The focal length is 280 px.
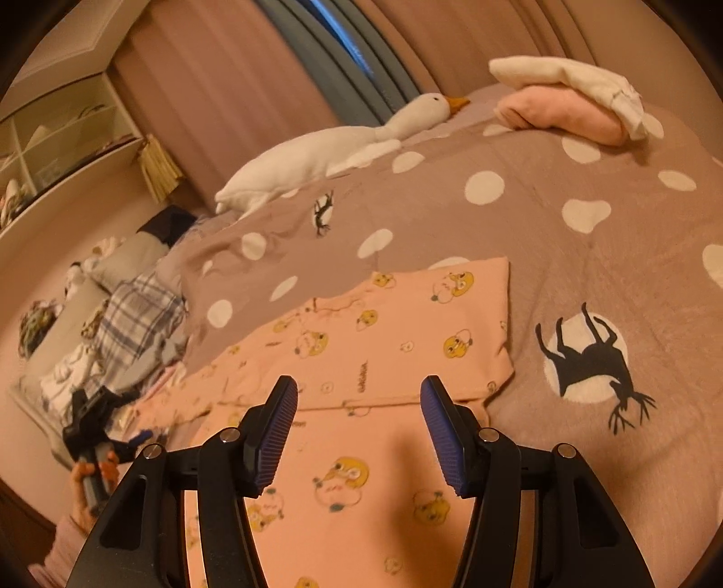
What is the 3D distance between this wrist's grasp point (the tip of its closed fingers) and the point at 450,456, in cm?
6.0

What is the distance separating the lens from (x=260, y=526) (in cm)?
17.1

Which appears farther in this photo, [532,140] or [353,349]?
[532,140]

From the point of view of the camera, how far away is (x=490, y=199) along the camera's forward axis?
0.352 meters

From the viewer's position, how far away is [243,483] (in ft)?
0.206

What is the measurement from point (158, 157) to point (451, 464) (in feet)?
6.175

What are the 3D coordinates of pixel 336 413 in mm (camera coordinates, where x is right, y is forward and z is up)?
(-21, 233, -89)

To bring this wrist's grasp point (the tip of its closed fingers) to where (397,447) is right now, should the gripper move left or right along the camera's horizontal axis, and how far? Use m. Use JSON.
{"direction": "right", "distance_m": 0.025}

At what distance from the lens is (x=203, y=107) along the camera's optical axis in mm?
1054

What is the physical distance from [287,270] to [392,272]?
0.288 metres

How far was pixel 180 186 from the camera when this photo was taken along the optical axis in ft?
4.566

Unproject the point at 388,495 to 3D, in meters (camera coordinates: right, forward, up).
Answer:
(0.018, 0.153, -0.120)

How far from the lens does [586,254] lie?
0.189m

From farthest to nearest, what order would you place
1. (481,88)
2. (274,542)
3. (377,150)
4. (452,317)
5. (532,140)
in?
1. (481,88)
2. (377,150)
3. (532,140)
4. (452,317)
5. (274,542)

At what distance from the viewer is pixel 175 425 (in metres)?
0.381

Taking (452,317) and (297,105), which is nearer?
(452,317)

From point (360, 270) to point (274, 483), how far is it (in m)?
0.307

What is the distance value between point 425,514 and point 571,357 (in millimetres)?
139

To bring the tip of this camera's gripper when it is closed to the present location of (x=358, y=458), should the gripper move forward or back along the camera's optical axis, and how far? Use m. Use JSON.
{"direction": "forward", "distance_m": 0.058}

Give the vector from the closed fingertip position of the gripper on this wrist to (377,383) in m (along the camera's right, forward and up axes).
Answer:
(0.013, 0.103, -0.025)

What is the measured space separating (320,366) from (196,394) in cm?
28.9

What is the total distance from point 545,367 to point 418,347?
0.110 meters

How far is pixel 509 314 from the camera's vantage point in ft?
0.680

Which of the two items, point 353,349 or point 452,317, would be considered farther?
point 353,349

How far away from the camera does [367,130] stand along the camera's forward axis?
71.8cm

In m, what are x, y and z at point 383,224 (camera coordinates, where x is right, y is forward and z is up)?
(0.040, 0.465, 0.151)

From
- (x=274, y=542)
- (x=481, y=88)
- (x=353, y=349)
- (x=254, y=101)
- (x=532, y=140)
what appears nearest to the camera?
(x=274, y=542)
